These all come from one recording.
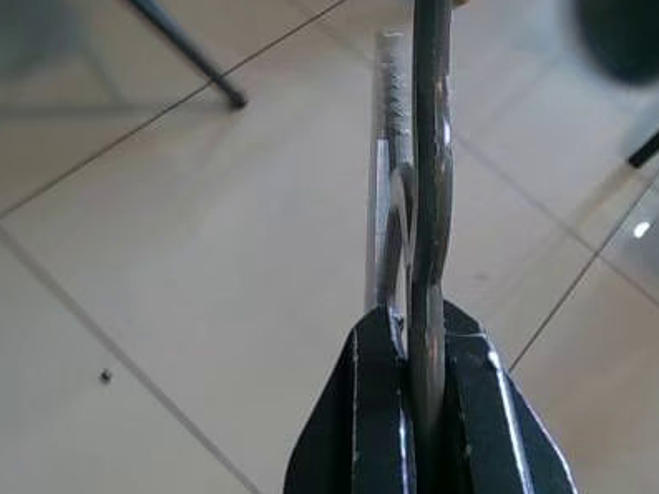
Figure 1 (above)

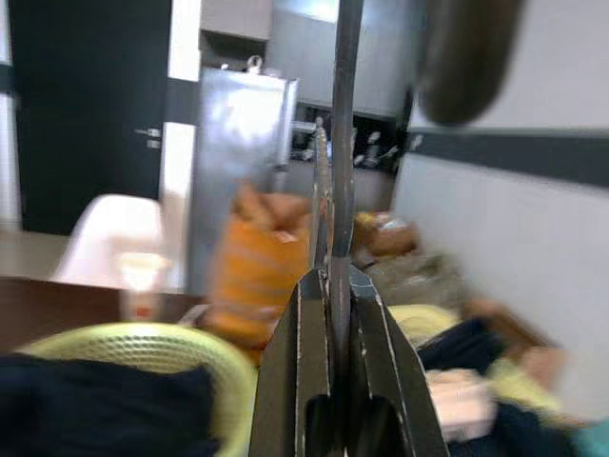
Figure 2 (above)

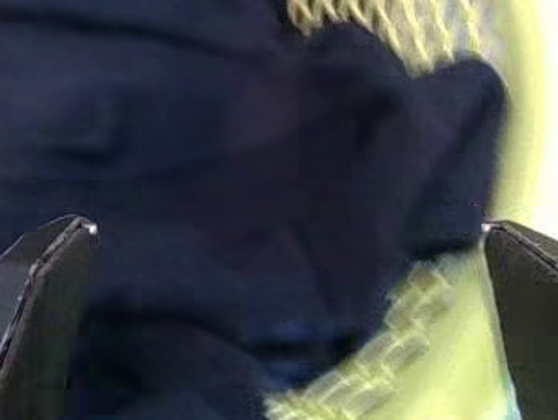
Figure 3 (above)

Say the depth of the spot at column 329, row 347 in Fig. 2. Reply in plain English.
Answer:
Maybe 7.6 cm.
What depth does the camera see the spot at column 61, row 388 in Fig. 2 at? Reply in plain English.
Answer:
About 43.7 cm from the camera.
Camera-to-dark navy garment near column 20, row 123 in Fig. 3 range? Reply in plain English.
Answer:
About 17.9 cm from the camera.
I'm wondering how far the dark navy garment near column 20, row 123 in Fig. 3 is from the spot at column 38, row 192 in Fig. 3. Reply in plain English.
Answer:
I get 2.1 cm.
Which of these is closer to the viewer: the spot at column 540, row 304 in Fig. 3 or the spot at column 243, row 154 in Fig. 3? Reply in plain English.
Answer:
The spot at column 540, row 304 in Fig. 3, I think.
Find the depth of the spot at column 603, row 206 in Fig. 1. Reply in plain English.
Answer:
I'd say 101.6 cm.
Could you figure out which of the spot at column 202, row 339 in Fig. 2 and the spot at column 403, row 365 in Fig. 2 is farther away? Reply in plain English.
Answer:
The spot at column 202, row 339 in Fig. 2, I'd say.
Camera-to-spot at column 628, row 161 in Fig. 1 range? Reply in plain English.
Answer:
It's 106.4 cm away.
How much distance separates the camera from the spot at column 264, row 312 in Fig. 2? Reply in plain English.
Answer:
It's about 59.6 cm away.
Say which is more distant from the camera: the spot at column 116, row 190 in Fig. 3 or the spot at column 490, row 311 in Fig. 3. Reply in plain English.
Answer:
The spot at column 116, row 190 in Fig. 3 is deeper.
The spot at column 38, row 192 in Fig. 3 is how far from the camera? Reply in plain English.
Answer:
17.4 cm, roughly.
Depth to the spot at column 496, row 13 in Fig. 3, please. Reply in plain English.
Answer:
It's about 16.2 cm away.
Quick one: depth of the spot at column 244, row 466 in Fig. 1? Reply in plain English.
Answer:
Approximately 78.2 cm.
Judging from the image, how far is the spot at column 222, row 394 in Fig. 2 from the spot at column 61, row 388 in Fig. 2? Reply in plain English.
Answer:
~18.6 cm
